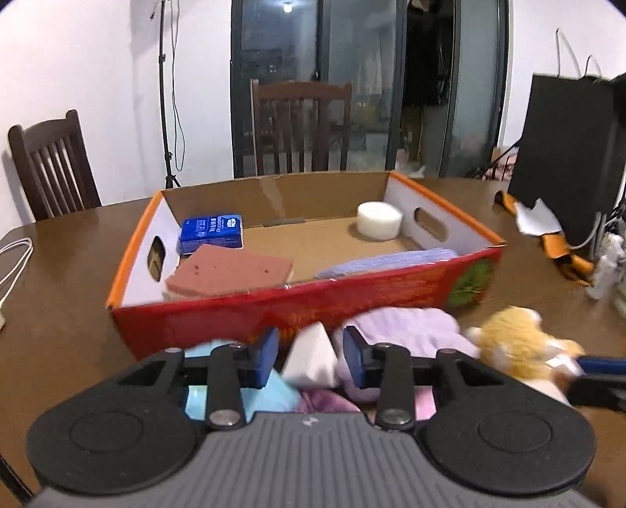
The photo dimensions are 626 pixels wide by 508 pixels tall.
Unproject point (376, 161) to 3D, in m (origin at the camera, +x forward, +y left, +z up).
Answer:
(2.159, -0.501, 0.786)

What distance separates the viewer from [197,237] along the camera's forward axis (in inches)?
12.51

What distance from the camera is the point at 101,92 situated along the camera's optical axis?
2.900ft

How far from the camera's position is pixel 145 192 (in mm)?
1619

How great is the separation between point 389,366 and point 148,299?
7.77 inches

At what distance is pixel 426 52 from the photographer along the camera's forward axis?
1.834 m

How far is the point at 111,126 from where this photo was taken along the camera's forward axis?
3.435 ft

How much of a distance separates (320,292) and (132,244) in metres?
0.163

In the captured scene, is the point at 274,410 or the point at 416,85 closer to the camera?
the point at 274,410

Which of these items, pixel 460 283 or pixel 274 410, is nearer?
pixel 274 410

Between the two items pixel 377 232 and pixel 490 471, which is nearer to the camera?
pixel 490 471

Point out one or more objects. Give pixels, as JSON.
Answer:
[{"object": "wooden bench", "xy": [59, 313]}]

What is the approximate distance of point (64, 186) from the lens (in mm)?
618

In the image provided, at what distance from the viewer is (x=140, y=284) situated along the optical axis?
0.203 meters

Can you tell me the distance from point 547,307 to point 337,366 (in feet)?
0.923

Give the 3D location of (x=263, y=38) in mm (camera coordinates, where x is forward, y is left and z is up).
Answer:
(1441, 304, 1423)

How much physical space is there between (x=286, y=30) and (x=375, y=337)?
6.580ft

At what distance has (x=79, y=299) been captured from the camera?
0.252 metres
